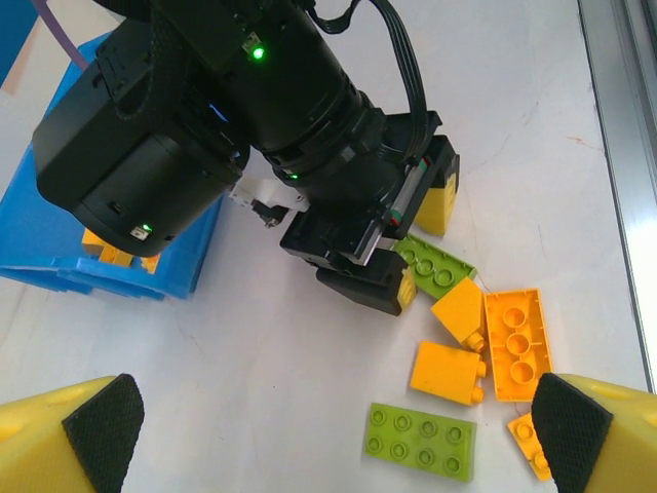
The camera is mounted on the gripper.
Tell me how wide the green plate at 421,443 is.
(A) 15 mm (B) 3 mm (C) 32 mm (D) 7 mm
(C)
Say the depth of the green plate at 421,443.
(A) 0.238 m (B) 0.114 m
(A)
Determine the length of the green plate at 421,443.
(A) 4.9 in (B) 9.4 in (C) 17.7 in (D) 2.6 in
(D)
